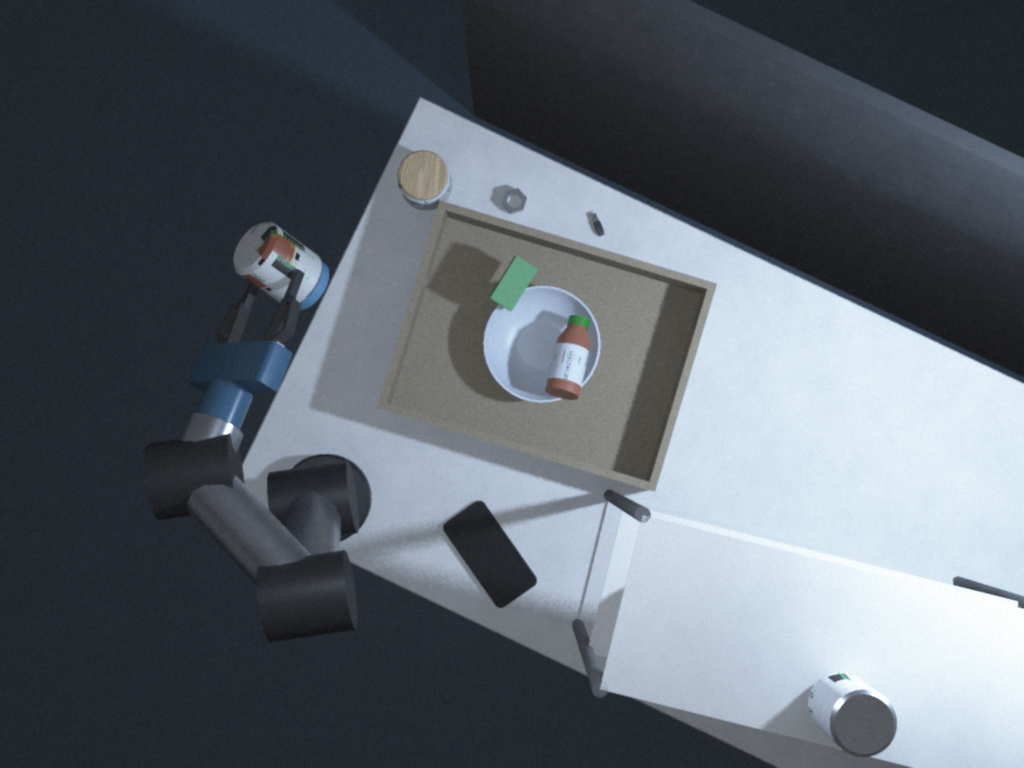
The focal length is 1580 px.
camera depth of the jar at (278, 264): 2.0 m
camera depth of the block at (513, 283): 2.2 m
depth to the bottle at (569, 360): 2.2 m
